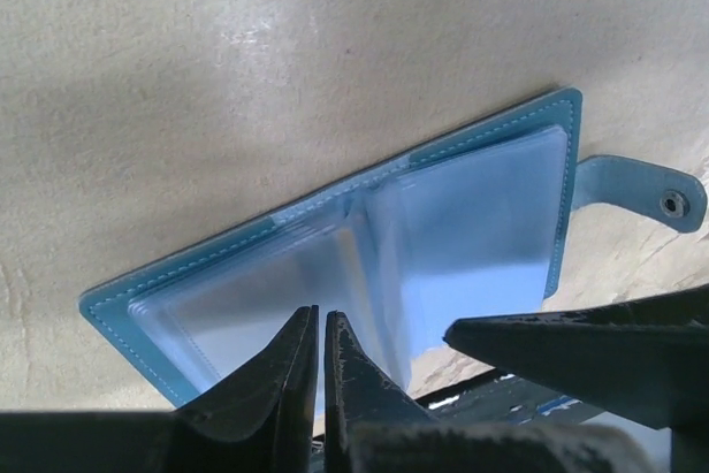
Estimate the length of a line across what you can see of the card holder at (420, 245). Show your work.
Physical span ≈ 17.9 cm
Opposite edges: (150, 380), (647, 163)
Apparent span = sqrt((647 - 150)^2 + (380 - 163)^2) = 542 px
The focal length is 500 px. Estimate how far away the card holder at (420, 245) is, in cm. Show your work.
Distance from the camera = focal length * physical span / apparent span = 500 * 17.9 / 542 = 16.5 cm
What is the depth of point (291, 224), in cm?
14.4
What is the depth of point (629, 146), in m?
0.189
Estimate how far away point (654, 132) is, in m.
0.189
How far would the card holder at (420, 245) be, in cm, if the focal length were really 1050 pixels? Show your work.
Distance from the camera = focal length * physical span / apparent span = 1050 * 17.9 / 542 = 34.7 cm
